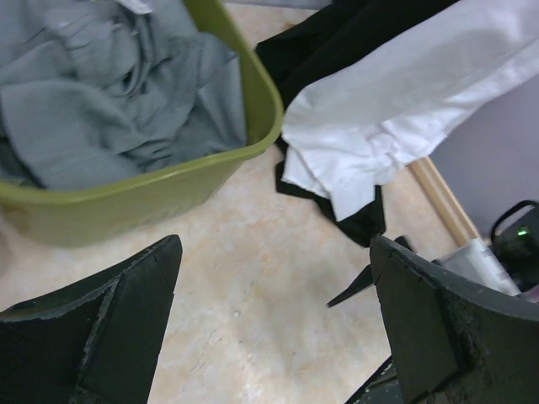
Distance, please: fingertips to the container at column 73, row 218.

Approximately 0.185 meters

